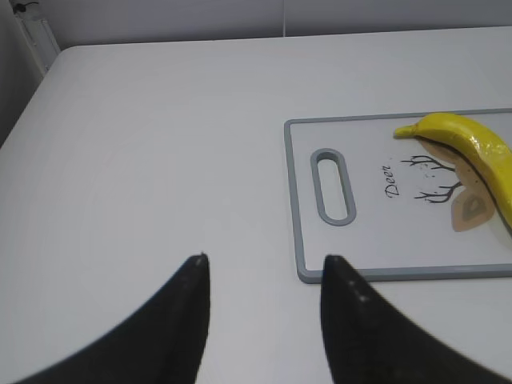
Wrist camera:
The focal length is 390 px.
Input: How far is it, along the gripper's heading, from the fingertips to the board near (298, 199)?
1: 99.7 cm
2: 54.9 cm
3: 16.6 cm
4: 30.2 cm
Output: 4
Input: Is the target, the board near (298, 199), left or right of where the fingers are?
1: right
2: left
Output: 1
